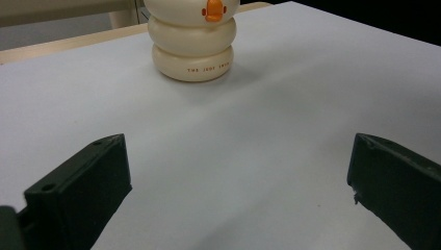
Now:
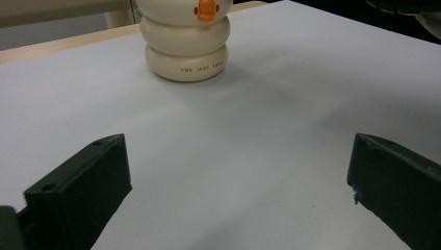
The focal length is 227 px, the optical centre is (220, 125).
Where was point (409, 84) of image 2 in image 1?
[413, 87]
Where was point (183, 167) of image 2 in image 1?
[190, 165]
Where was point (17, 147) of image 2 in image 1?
[28, 144]
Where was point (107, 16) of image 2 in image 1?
[111, 15]
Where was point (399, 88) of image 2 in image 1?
[404, 90]
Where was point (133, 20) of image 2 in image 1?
[137, 20]
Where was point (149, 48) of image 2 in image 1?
[156, 48]
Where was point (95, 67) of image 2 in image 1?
[102, 66]
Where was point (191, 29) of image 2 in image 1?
[199, 30]
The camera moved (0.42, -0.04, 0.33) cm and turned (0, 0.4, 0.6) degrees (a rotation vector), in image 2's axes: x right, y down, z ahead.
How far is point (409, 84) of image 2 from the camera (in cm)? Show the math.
Same point in image 1: (413, 87)
Lens distortion: small
Corrected for the turn = (413, 87) rotated by (0, -0.4, -0.6) degrees = (410, 85)
Shift in x = 410 - 409 = 1 px, too small to triangulate
Depth by eye: about 30.3 cm
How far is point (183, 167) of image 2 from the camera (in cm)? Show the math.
Same point in image 1: (190, 165)
Lens distortion: small
Corrected for the turn = (190, 165) rotated by (0, -0.4, -0.6) degrees = (189, 165)
Shift in x = 189 - 183 = 6 px, too small to triangulate
Depth by eye: about 18.6 cm
